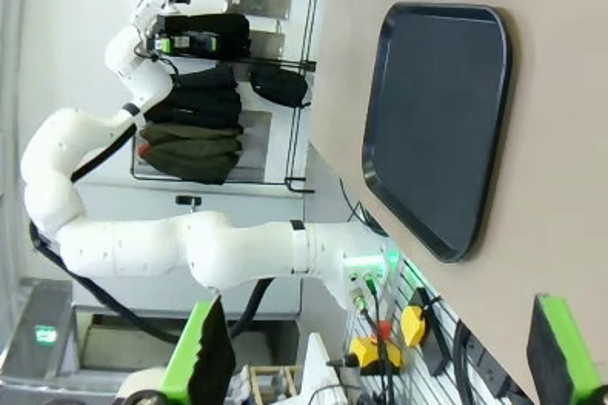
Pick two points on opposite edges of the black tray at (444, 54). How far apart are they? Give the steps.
True span ≈ 26.4 cm
Edge pixels: (416, 235), (452, 5)
Apparent span = sqrt((452 - 416)^2 + (235 - 5)^2) = 233 px
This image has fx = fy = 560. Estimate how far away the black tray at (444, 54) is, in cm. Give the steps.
Depth = focal length * true span / apparent span = 560 * 26.4 / 233 = 63.5 cm
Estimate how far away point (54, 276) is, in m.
4.511
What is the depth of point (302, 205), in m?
4.716
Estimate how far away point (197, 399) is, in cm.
11.0
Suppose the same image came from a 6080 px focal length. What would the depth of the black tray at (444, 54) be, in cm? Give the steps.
Depth = focal length * true span / apparent span = 6080 * 26.4 / 233 = 688.9 cm
